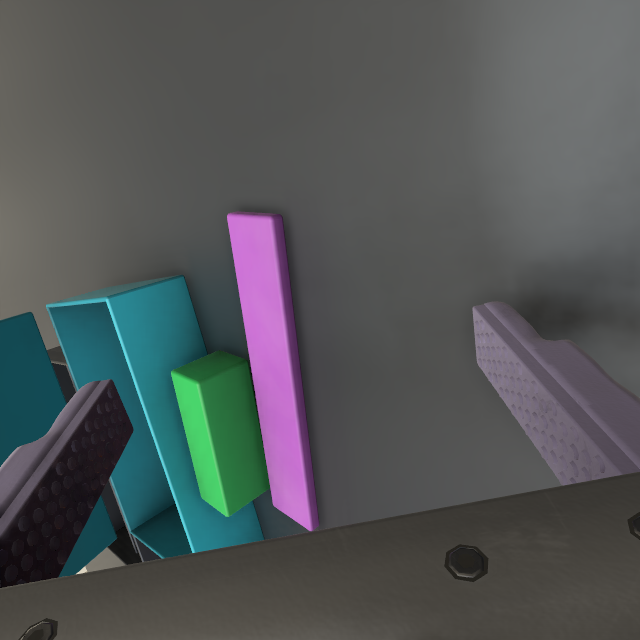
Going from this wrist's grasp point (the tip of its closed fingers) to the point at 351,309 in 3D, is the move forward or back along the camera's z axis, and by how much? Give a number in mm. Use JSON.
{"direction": "forward", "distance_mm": 58}

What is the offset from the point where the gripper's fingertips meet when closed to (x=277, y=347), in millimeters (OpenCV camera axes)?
(-14, -2, 92)

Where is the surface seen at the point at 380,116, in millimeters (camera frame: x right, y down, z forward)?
(21, -70, 169)

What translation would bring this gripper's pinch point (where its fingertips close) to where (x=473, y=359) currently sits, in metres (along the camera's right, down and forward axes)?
(0.062, -0.002, 0.022)

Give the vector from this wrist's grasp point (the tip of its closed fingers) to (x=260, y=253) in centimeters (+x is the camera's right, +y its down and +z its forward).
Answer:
(-2.0, -4.7, 7.7)

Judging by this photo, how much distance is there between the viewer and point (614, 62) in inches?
4.66

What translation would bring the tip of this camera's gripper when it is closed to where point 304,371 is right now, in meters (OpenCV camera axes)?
(0.000, 0.010, 0.096)

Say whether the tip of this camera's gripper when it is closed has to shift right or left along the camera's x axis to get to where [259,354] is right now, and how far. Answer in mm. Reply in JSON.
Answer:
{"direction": "left", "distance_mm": 24}

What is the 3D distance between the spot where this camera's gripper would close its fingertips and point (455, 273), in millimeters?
65

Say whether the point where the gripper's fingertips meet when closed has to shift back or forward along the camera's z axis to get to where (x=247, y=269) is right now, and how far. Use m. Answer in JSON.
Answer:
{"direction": "forward", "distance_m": 0.089}

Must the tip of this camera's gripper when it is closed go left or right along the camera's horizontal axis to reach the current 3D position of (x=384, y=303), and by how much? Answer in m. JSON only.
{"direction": "right", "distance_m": 0.033}

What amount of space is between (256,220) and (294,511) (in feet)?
0.555

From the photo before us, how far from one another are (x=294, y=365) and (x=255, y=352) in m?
0.027

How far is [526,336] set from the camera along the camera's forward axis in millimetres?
122

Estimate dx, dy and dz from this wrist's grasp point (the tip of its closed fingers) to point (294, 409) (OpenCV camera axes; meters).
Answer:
(-0.006, 0.030, 0.099)

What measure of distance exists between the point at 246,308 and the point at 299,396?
0.173ft

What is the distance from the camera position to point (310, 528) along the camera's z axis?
0.279 metres

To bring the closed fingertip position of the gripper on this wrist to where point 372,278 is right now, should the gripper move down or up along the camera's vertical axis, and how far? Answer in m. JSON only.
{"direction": "up", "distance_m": 0.032}

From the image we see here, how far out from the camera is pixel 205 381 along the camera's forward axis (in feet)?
0.863

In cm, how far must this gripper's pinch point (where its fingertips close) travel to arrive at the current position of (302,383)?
10.0
